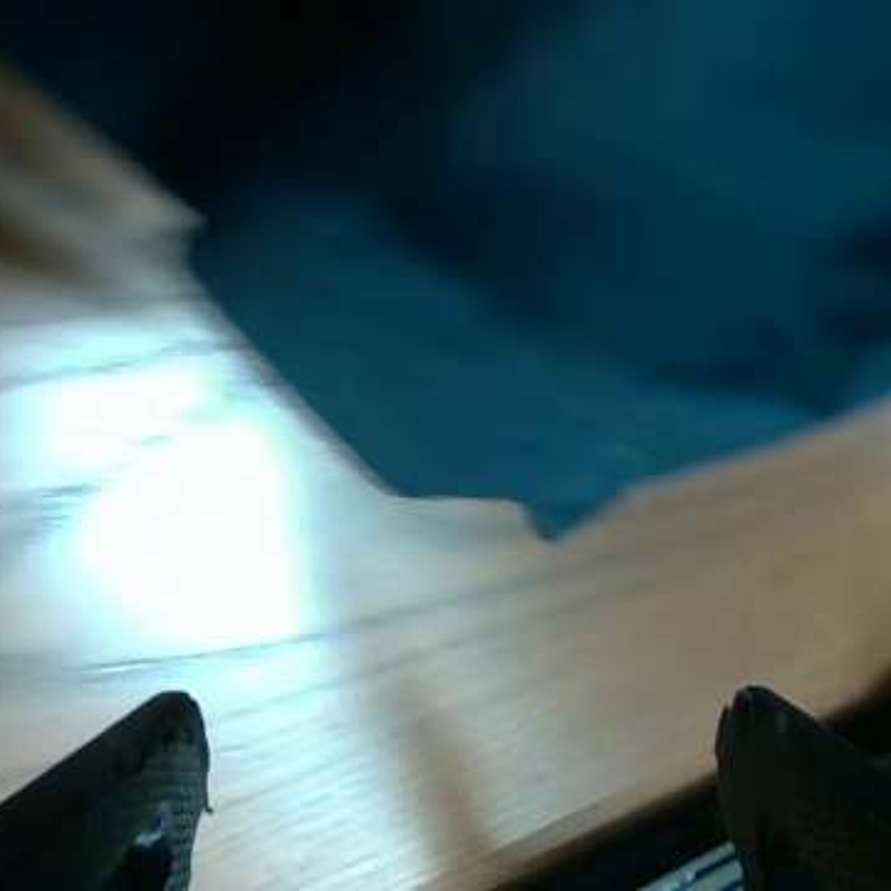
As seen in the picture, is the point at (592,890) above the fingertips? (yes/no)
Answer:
no
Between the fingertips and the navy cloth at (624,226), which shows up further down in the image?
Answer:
the fingertips
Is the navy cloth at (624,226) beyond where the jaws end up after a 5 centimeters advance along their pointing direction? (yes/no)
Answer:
yes
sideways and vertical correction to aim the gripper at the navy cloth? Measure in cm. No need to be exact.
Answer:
right: 3 centimeters, up: 4 centimeters
